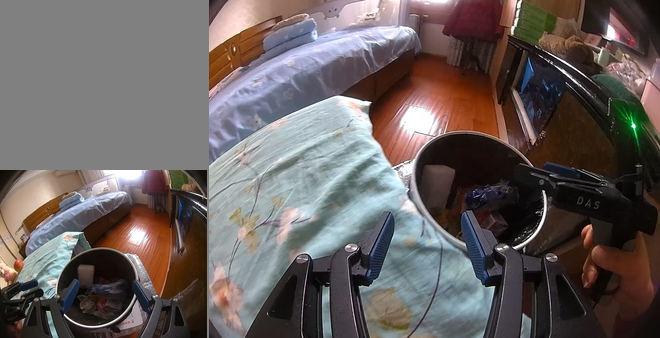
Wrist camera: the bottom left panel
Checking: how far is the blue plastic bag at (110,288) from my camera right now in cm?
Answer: 17.7 cm
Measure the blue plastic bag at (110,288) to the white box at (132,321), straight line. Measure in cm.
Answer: 22.8 cm
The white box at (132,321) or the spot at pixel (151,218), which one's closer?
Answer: The white box at (132,321)
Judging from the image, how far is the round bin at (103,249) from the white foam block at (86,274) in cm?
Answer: 9.4 cm
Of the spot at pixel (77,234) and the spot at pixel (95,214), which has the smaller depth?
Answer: The spot at pixel (77,234)
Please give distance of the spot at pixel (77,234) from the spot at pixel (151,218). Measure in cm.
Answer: 139.5 cm
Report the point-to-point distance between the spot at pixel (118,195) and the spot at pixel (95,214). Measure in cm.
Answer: 63.2 cm
